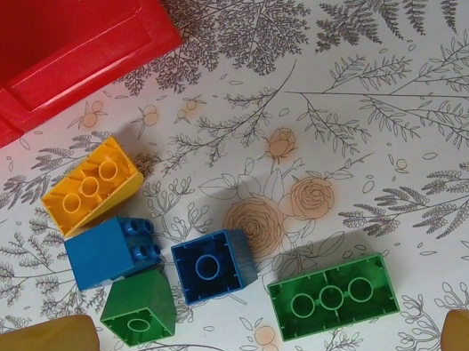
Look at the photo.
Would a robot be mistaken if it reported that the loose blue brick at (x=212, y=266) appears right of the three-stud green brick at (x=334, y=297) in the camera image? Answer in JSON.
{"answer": "yes"}
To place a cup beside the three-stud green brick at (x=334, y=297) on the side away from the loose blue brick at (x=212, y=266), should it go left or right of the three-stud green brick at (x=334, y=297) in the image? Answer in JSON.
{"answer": "right"}
